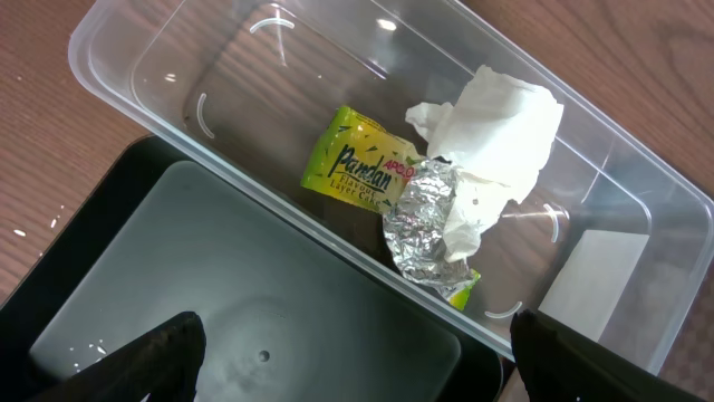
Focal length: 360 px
Gust hitting the white napkin at <489, 133> on its outward-facing side: would it move left or right in the photo? Left.
If this photo were placed immediately to the left of another photo, would the white napkin at <489, 133> be closer to the join than to this photo's outer edge? Yes.
